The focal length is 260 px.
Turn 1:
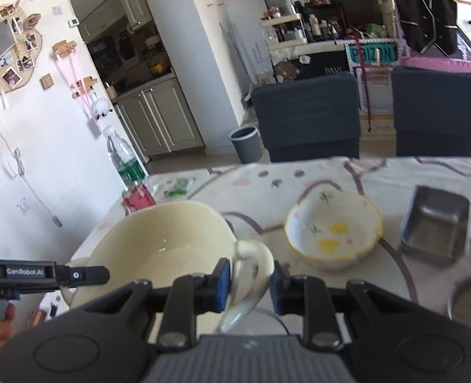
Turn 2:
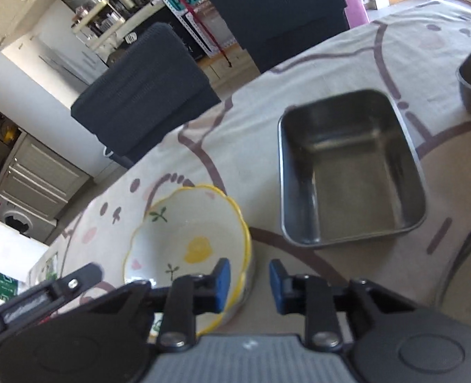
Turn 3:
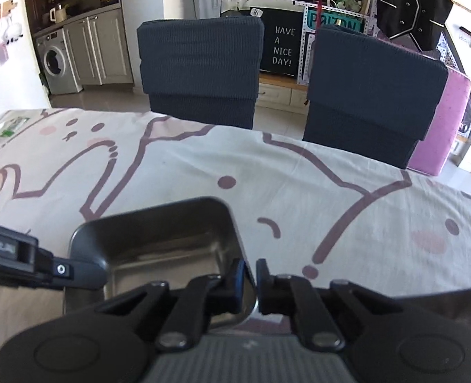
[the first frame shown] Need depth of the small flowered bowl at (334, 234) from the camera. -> 39 cm
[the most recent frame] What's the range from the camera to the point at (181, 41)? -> 65 cm
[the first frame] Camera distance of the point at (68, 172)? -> 100 cm
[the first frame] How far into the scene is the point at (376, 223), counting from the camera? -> 34 cm
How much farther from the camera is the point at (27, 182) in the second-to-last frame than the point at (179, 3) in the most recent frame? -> 25 cm
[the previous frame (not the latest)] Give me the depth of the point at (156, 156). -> 40 cm
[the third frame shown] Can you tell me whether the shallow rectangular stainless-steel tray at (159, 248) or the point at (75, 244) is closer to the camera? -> the point at (75, 244)
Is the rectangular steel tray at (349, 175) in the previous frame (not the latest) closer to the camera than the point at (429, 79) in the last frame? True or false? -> true
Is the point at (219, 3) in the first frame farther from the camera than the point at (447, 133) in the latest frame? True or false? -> true
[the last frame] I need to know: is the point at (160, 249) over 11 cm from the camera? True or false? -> true
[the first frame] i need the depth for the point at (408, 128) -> 83 cm
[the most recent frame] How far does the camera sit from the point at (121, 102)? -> 211 cm
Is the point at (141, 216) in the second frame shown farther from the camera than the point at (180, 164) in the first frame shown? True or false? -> false
